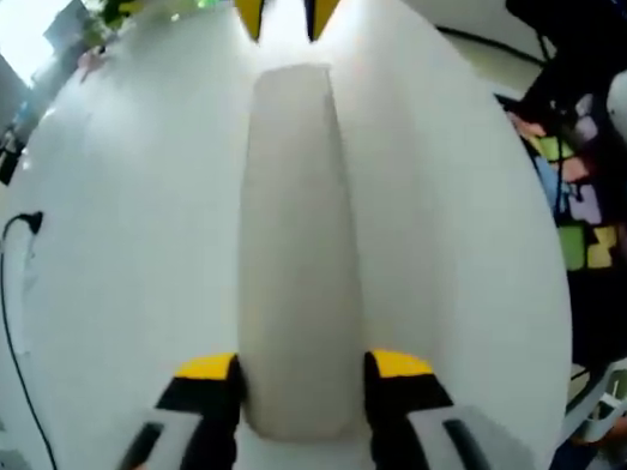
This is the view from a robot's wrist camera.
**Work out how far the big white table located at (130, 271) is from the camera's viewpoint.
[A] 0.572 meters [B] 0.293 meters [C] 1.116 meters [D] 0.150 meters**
D

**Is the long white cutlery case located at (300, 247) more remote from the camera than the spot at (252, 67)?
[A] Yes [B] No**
B

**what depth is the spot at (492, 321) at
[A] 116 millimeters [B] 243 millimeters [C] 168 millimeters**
A

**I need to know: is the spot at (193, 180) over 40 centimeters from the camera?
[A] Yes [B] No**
B

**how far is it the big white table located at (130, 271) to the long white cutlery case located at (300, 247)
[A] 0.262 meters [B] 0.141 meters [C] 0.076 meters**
B

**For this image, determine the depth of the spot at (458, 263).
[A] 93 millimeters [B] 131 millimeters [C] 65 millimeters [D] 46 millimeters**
B

